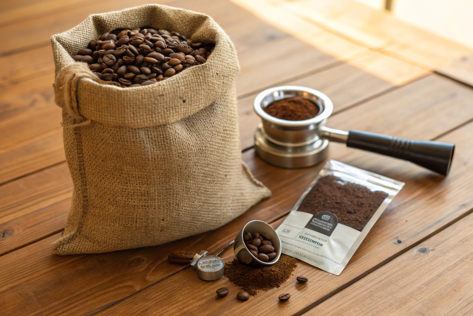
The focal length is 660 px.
gripper aperture needed for the foil coffee pouch at (336, 215), in inches? Format: JSON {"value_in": 3.1}
In the real world, how wide is the burlap sack at (151, 141), in inches? Format: JSON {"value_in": 8.9}
